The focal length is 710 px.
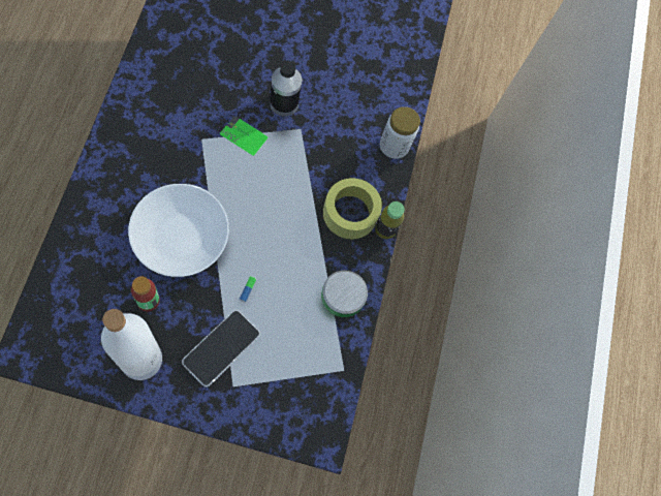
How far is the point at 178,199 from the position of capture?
1374 mm

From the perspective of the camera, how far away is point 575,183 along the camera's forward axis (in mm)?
1335

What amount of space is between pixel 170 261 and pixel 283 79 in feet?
1.37

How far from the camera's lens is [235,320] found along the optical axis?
1.31 metres

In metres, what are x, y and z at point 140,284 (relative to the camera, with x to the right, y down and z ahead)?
(-0.330, 0.064, 1.219)

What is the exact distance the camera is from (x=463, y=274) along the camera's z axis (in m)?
2.05

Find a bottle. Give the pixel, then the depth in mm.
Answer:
(145,293), 1226 mm

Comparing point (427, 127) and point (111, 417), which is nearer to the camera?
point (111, 417)

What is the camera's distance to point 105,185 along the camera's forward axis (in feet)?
4.54

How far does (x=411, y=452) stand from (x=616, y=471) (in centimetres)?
56.9

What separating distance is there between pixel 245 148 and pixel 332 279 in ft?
1.10

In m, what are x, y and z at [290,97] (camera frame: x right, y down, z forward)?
(-0.080, -0.301, 1.417)

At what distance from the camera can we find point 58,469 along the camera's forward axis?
71.50 inches

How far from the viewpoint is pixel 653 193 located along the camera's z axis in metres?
2.31

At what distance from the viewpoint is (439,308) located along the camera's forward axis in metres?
2.09

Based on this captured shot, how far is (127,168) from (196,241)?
0.690ft

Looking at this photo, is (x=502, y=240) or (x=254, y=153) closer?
(x=254, y=153)

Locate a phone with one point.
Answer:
[221,348]
